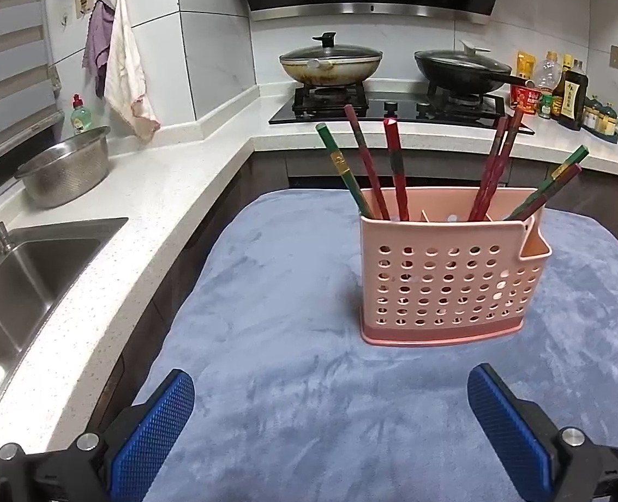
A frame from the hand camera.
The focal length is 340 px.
**Question:** The pink perforated utensil holder at x=450, y=279 and the white counter at x=148, y=222: which one is nearer to the camera?
**Answer:** The pink perforated utensil holder

**Question:** Depth estimate for the blue-grey cloth at x=306, y=407, please. Round it. Say it as you would aloud.
**Answer:** Twenty-seven centimetres

**Question:** Given the surface at x=274, y=182 and the colander at x=66, y=173, return the one farther from the camera.
**Answer:** The surface at x=274, y=182

**Question:** How far off is the surface at x=510, y=31 from whoever took this picture? Round it. Say it as you would aloud.
**Answer:** Ninety-five centimetres

**Question:** Can you estimate how far the surface at x=55, y=186 is from the surface at x=274, y=182? Round it. Say it as you would aloud.
**Answer:** Fifty-six centimetres

